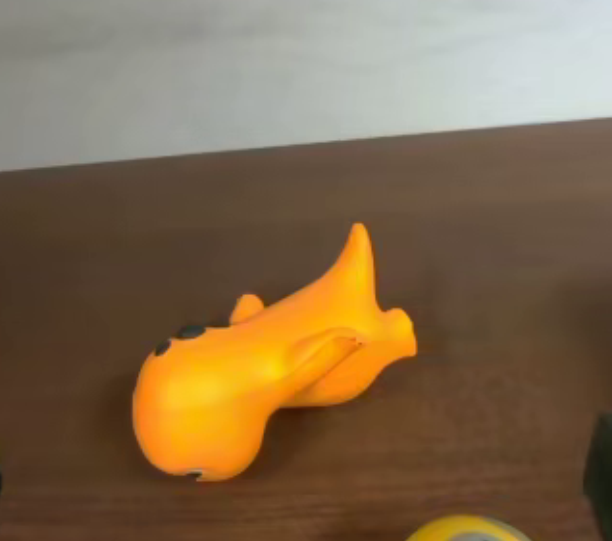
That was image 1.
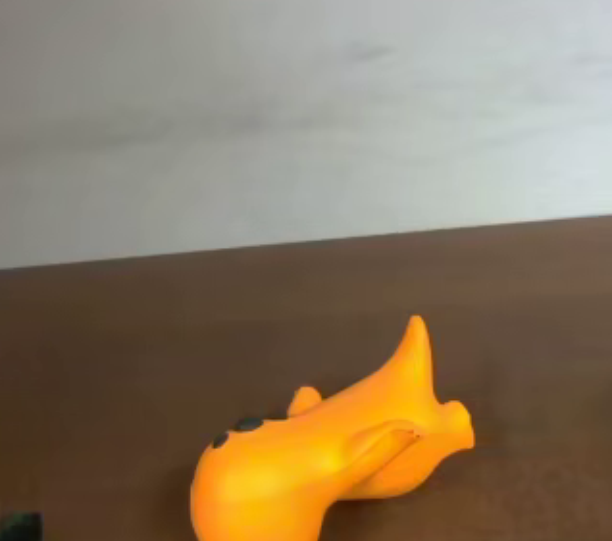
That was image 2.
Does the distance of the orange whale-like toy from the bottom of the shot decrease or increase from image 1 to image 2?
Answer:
decrease
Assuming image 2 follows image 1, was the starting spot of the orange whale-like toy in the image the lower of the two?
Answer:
no
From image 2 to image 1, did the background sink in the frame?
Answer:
no
